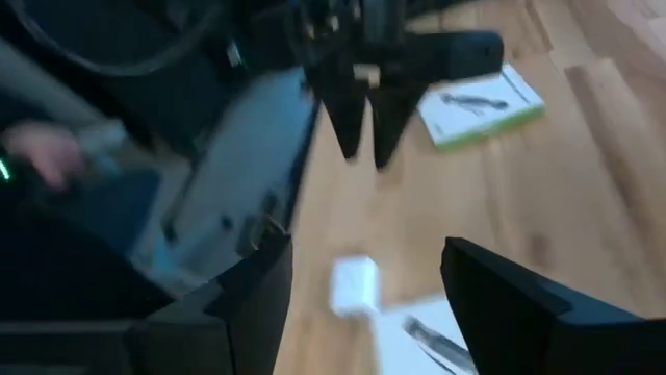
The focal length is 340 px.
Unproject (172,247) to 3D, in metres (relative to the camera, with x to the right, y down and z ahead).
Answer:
(-0.880, 0.304, 1.766)

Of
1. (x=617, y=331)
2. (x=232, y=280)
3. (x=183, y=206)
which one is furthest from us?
(x=183, y=206)

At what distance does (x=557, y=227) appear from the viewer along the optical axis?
0.896 feet

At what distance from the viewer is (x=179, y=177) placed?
2168 mm

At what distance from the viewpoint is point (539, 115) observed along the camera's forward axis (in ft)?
1.127

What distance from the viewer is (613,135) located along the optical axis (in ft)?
0.979

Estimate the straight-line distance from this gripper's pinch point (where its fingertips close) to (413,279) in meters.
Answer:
0.206

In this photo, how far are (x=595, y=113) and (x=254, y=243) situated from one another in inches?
13.91

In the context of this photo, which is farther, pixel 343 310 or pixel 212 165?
pixel 212 165

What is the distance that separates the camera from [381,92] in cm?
24.4

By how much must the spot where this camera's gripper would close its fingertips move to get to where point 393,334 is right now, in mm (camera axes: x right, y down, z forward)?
(32, 96, 155)

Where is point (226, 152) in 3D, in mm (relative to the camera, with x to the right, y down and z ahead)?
(-714, -233, 2126)

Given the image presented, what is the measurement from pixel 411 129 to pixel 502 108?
102 mm

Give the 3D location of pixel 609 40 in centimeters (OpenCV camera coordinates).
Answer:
(29.3, -16.2, 36.3)

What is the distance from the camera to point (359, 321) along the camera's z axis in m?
0.296

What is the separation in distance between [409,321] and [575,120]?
251 millimetres

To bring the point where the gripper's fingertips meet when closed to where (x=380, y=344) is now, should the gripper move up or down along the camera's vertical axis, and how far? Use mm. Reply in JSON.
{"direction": "down", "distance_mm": 103}

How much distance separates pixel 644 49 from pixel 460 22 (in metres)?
0.233

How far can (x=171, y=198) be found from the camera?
6.752 feet

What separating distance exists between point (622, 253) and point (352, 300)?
0.673 ft

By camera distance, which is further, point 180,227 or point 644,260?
point 180,227

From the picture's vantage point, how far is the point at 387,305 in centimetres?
29.3

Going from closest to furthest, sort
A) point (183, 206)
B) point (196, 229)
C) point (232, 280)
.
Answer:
point (232, 280), point (196, 229), point (183, 206)

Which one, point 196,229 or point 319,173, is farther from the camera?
point 196,229

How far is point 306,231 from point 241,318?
320 mm

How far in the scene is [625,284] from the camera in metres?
0.231

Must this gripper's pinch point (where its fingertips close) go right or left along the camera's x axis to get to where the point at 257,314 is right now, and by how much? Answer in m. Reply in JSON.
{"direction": "left", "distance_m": 0.028}
